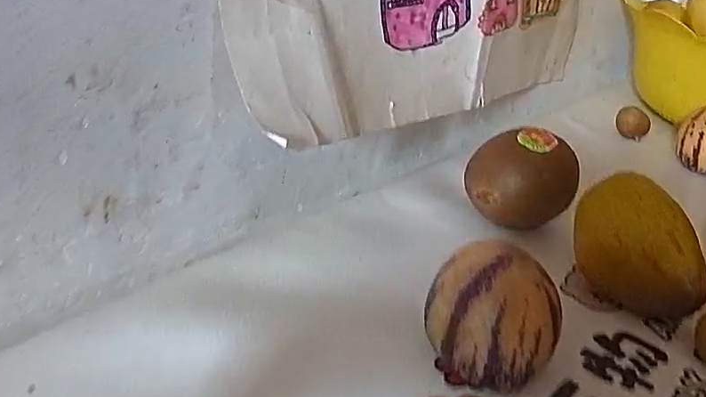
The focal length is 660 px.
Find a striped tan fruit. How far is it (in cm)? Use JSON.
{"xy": [492, 304], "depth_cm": 21.0}
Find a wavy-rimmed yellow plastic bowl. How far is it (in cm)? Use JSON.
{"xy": [685, 72], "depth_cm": 46.1}
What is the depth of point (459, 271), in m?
0.222
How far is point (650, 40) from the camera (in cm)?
48.6
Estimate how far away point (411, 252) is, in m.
0.301
